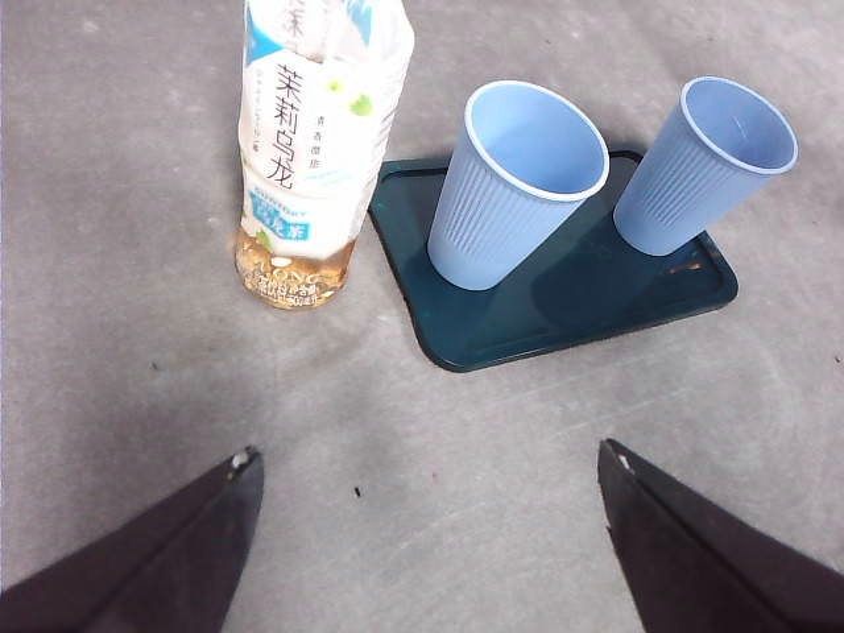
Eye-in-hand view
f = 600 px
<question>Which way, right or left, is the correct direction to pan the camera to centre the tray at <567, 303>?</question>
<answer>Right</answer>
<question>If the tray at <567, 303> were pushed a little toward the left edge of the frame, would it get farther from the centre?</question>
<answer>No</answer>
